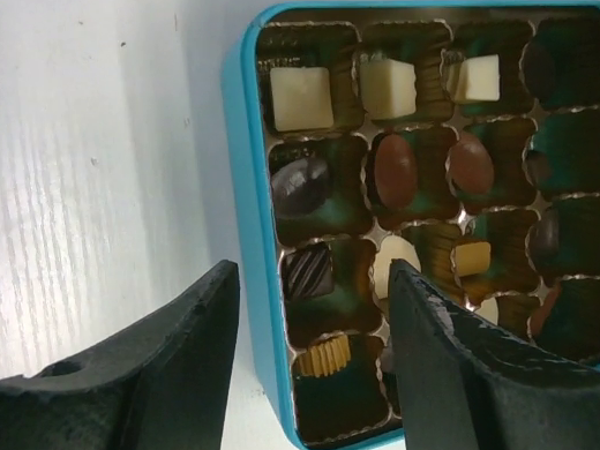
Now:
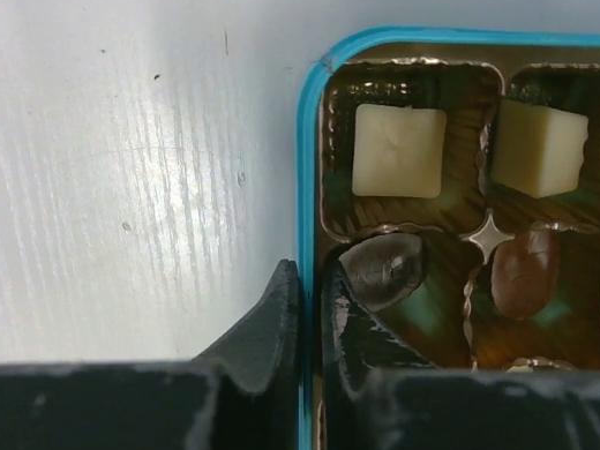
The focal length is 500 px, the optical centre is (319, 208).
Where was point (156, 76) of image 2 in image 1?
[122, 44]
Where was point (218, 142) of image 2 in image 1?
[170, 95]
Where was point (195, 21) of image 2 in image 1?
[153, 6]
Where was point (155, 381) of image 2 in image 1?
on the gripper
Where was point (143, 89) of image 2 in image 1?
[112, 53]
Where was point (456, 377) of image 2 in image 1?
on the gripper
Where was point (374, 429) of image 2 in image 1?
on the gripper
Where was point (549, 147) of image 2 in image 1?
[397, 86]
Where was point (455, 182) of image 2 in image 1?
[341, 115]
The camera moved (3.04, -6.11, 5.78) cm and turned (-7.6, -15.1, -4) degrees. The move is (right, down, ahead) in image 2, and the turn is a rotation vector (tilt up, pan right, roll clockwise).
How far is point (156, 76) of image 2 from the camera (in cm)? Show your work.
Same point in image 1: (122, 44)
Lens distortion: small
Without the rotation = (122, 44) rotated by (7.6, 15.1, 4) degrees = (270, -29)
Shift in x = 270 − 156 = 114 px
Pixels from centre = 270 − 319 = -49 px
Depth = (focal length × move right − pixels from centre × move ahead) ÷ shift = (500 × 3.04 − (-49) × 5.78) ÷ 114 = (1520 − (-283.22)) ÷ 114 = 1803.22 ÷ 114 = 15.8 cm
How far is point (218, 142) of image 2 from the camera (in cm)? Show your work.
Same point in image 1: (170, 95)
Lens distortion: small
Without the rotation = (170, 95) rotated by (7.6, 15.1, 4) degrees = (313, 23)
Shift in y = 23 − 142 = -119 px
Pixels from centre = 23 − 208 = -185 px
Depth = (focal length × move down − pixels from centre × move ahead) ÷ shift = (500 × (-6.11) − (-185) × 5.78) ÷ (-119) = (-3055 − (-1069.3)) ÷ (-119) = -1985.7 ÷ (-119) = 16.7 cm
